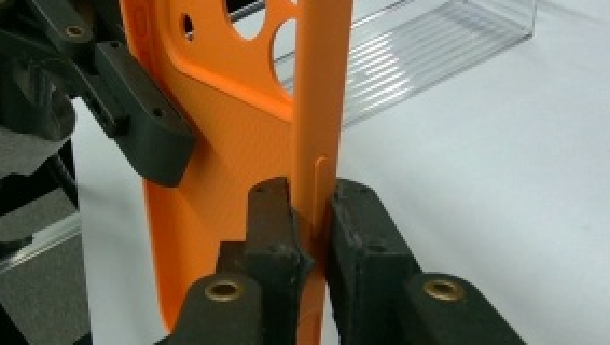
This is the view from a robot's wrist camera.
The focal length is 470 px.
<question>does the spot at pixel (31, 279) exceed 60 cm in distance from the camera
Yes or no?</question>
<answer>yes</answer>
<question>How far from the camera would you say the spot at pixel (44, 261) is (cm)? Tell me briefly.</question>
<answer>122 cm, roughly.</answer>
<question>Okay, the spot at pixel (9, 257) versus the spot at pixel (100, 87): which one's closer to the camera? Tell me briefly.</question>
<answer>The spot at pixel (100, 87) is closest.</answer>
